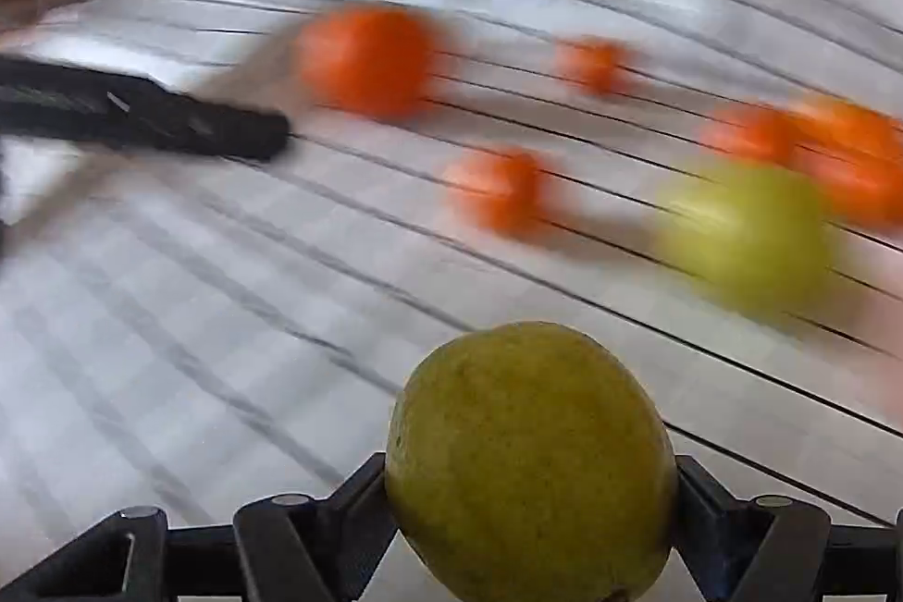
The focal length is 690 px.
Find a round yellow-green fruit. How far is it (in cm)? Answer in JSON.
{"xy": [529, 472], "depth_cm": 10.0}
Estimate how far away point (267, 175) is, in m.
0.357
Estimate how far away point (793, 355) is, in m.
0.244
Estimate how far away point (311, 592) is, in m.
0.069
